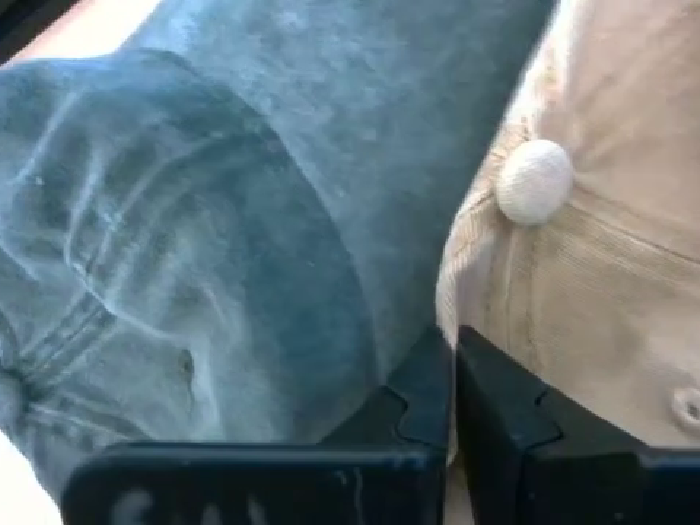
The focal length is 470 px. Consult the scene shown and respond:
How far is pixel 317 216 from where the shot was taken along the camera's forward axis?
10.2 cm

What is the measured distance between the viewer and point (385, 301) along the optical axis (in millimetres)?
103

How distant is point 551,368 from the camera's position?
10.2 centimetres

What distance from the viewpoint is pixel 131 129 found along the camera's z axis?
0.099 meters

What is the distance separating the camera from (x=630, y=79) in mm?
92

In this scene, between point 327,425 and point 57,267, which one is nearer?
point 327,425

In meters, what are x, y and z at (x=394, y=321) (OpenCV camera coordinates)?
(0.010, 0.013, 0.104)

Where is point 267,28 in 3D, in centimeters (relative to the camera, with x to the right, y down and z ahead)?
(-1.8, -5.2, 10.6)

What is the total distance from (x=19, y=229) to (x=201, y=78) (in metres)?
0.057

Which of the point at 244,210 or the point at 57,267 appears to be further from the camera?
the point at 57,267

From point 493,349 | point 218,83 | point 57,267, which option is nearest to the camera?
point 493,349

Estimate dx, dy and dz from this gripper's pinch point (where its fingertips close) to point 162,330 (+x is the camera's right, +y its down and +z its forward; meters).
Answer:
(-0.062, -0.005, 0.003)

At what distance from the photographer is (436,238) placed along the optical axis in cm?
10.1

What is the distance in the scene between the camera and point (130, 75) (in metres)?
0.106

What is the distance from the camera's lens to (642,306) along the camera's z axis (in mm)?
96

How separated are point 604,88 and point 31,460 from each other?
195mm

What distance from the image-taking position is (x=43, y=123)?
0.106 metres

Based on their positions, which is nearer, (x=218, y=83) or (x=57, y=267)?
(x=218, y=83)

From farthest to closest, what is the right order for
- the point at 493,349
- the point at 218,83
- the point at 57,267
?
the point at 57,267
the point at 218,83
the point at 493,349

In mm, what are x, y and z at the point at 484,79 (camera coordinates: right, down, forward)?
(29, -39, 99)

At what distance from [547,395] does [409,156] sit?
0.185 feet

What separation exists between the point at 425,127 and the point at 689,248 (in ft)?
0.199

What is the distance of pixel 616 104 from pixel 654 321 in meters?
0.047

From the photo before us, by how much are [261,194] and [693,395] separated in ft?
0.325

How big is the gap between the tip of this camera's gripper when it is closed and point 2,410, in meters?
0.138

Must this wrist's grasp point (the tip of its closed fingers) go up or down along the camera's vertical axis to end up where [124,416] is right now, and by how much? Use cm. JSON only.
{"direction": "down", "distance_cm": 2.7}

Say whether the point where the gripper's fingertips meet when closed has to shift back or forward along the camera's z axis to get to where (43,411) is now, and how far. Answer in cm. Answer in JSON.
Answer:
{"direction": "forward", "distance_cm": 4.9}
